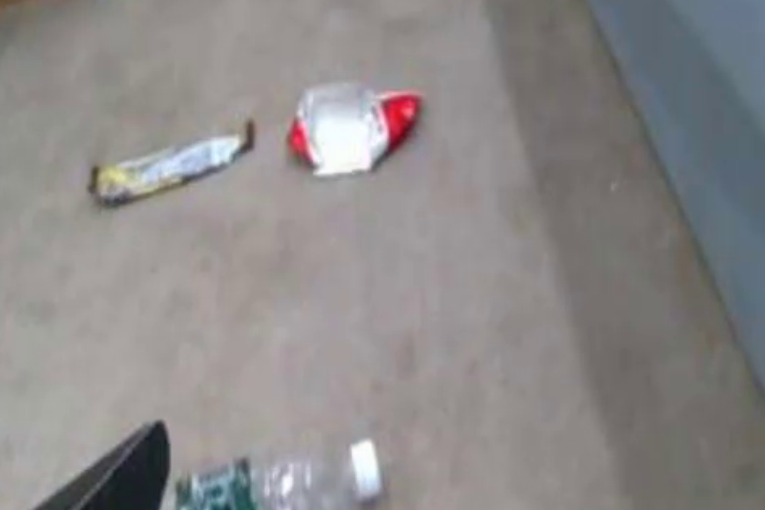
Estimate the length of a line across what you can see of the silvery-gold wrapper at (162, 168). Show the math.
True size ≈ 20.0 cm
Edges: (91, 190), (253, 141)
Size in the image = sqrt((253 - 91)^2 + (190 - 141)^2) = 169 px
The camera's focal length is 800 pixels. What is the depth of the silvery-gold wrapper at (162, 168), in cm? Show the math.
Distance = focal length * true size / size in the image = 800 * 20.0 / 169 = 94.7 cm
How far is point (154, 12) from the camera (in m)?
1.31
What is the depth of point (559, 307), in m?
0.70
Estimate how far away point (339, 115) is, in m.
0.90
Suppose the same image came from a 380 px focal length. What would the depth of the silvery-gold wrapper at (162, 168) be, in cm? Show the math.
Distance = focal length * true size / size in the image = 380 * 20.0 / 169 = 45.0 cm
